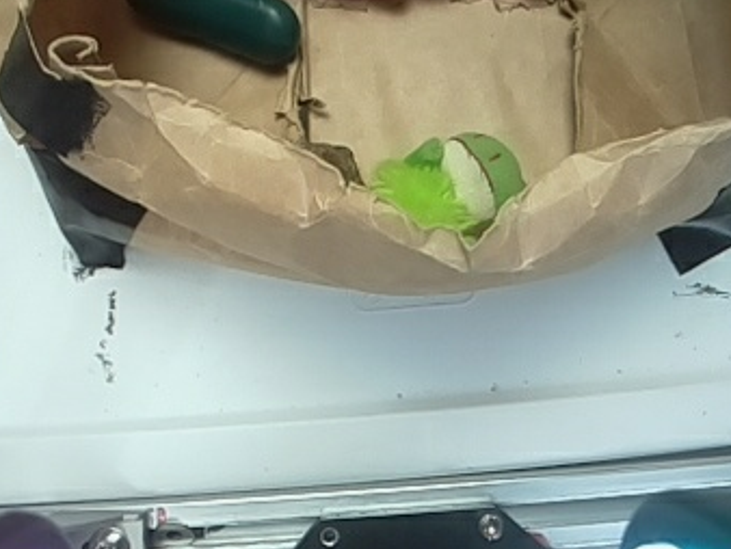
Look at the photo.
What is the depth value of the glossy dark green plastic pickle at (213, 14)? Roughly 27.0 centimetres
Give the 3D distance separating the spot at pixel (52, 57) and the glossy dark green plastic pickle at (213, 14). Roughly 12.2 centimetres
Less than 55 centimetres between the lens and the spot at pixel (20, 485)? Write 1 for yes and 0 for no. 1
